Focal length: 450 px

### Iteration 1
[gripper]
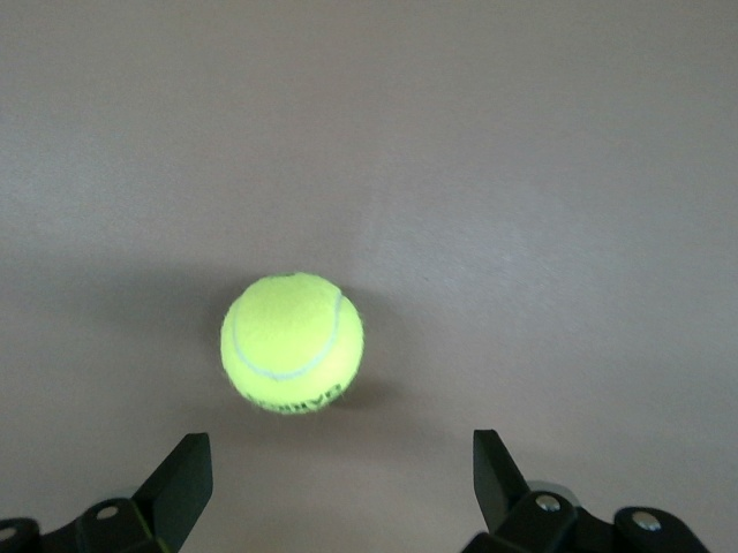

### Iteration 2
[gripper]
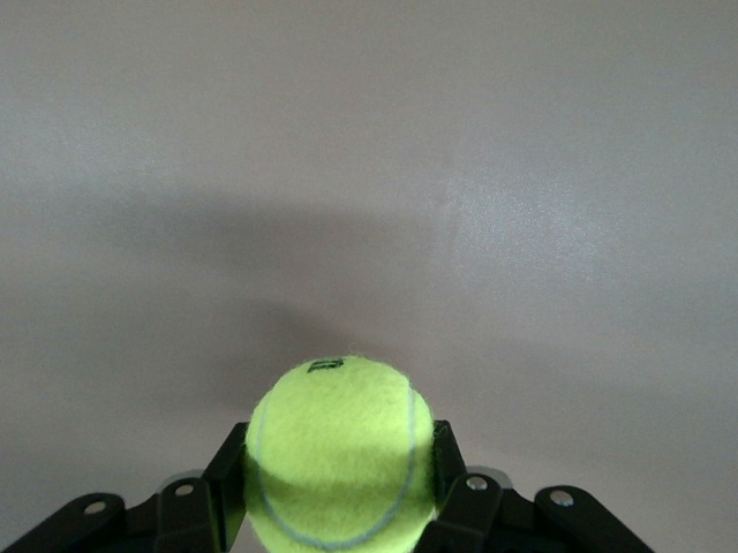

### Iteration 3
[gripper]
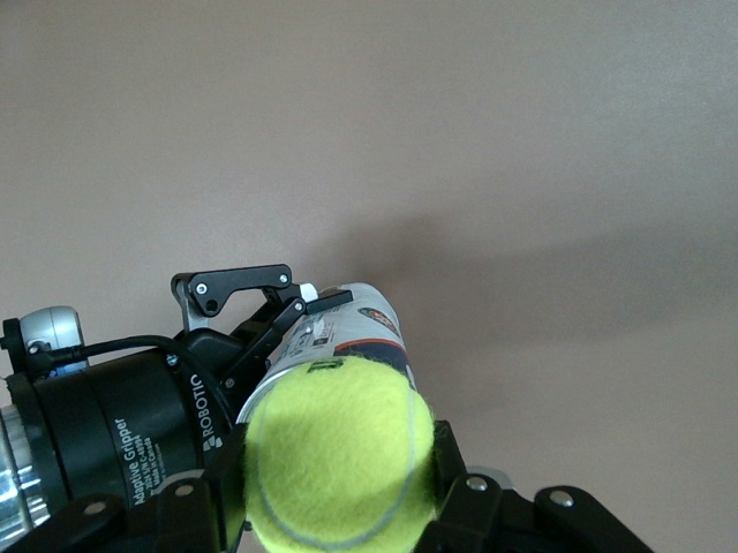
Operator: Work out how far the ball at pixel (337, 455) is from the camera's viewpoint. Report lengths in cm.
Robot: Estimated at 12.9 cm.
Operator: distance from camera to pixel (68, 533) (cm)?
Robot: 9.5 cm, roughly.
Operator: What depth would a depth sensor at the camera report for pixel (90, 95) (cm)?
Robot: 43.8 cm from the camera.
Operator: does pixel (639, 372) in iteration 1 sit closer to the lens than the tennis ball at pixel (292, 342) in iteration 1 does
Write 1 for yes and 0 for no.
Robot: 0
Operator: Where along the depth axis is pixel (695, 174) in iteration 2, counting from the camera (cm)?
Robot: 24.3 cm, roughly.
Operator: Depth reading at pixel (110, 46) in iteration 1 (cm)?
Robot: Estimated at 25.4 cm.
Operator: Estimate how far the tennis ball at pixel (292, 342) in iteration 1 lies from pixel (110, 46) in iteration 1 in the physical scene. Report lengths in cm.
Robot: Somewhere around 20.9 cm.
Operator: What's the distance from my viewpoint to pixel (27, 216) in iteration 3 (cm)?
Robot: It's about 49.6 cm away.
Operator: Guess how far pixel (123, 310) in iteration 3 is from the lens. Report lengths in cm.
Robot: 48.0 cm.
